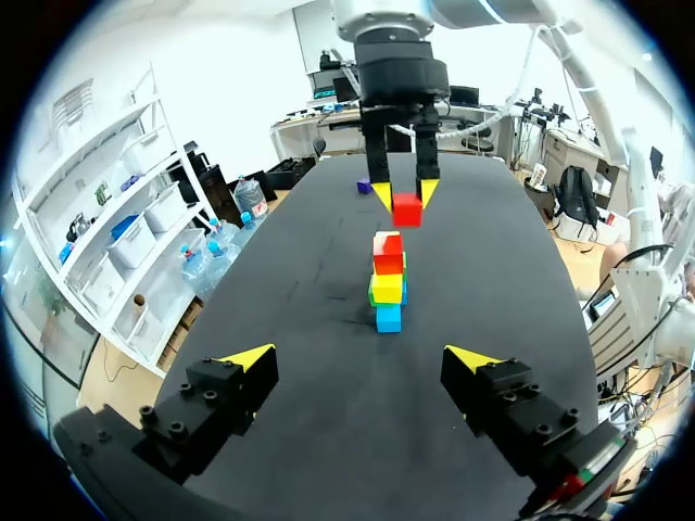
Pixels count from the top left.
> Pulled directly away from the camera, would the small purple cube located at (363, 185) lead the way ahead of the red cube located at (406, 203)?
yes
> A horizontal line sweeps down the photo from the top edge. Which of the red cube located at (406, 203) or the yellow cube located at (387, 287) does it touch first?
the red cube
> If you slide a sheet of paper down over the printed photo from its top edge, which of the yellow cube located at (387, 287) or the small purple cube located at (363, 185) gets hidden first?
the small purple cube
